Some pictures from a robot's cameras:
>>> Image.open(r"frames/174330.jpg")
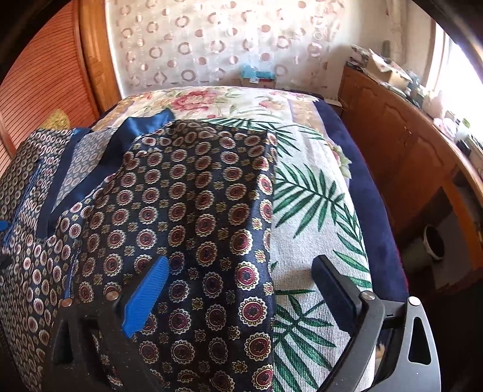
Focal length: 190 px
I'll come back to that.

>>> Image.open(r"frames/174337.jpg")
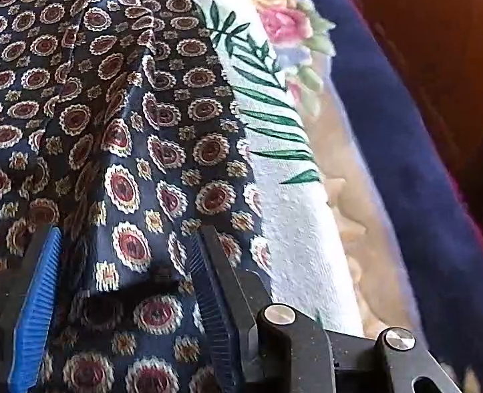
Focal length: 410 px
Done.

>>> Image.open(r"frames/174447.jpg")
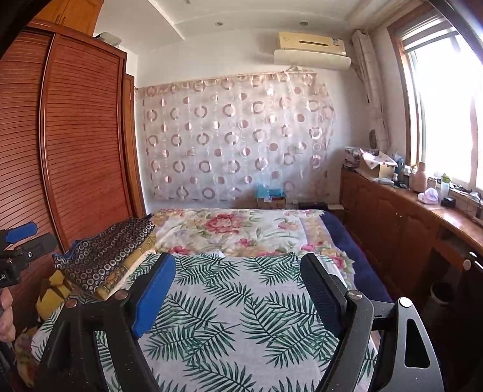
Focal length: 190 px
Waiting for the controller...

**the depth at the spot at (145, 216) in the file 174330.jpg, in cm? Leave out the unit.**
13.1

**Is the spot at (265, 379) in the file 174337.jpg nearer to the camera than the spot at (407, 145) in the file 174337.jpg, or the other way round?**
spot at (265, 379) in the file 174337.jpg

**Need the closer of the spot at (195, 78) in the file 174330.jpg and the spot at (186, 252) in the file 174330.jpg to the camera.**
spot at (186, 252) in the file 174330.jpg

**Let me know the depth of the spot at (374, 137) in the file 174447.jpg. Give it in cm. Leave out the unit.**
175.7

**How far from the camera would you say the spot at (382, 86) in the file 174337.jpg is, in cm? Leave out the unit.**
68.0

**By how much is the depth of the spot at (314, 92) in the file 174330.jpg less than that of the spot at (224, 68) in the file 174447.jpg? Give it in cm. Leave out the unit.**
32.0

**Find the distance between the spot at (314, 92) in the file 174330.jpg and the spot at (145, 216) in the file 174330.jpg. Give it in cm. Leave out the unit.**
196.6

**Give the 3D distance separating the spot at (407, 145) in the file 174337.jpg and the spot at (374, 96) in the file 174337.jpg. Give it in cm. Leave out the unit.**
10.9

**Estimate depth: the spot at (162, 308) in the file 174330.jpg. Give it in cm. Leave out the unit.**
9.3

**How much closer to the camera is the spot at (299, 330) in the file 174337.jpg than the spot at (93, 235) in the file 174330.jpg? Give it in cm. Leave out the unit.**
4.0

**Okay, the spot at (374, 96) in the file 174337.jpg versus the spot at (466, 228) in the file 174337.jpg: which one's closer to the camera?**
spot at (466, 228) in the file 174337.jpg

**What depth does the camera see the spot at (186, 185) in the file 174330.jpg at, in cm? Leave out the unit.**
14.3

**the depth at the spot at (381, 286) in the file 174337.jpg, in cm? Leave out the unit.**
46.4

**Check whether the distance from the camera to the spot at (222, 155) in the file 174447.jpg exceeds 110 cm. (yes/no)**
Yes

